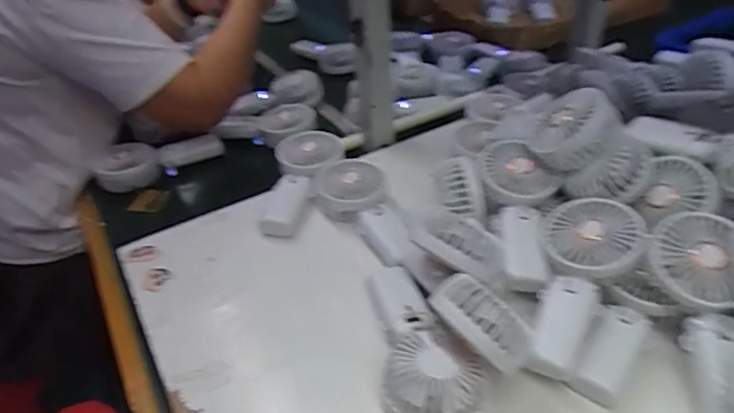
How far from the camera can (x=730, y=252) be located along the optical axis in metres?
0.454

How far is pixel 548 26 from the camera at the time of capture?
1158mm

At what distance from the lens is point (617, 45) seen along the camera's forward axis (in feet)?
3.706

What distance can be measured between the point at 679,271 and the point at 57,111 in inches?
30.76

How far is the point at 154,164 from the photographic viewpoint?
83.3cm

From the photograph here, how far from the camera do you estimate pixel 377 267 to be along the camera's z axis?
0.577m

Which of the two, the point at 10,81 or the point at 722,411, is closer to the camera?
the point at 722,411

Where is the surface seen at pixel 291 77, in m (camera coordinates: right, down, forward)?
(-0.137, -0.233, 0.974)

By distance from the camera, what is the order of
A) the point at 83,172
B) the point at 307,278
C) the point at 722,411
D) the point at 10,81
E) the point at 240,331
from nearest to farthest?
1. the point at 722,411
2. the point at 240,331
3. the point at 307,278
4. the point at 10,81
5. the point at 83,172

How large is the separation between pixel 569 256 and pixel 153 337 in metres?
0.418

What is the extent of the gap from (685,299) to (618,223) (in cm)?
8.8

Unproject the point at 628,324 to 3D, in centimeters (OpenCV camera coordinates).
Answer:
(23.8, 10.7, 48.9)

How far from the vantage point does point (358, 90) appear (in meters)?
0.988

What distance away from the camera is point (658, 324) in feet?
1.609

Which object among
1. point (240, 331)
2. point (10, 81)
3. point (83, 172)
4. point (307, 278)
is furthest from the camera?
point (83, 172)

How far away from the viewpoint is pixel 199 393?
486 millimetres

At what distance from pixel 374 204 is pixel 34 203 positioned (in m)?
0.508

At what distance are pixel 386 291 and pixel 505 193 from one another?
168 millimetres

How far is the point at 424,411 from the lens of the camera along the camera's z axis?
0.425 metres

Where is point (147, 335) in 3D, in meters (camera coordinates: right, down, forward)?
(-0.225, 0.132, 0.550)

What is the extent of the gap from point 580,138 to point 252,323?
1.261 feet

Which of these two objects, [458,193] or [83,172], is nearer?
[458,193]

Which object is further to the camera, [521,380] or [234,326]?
[234,326]
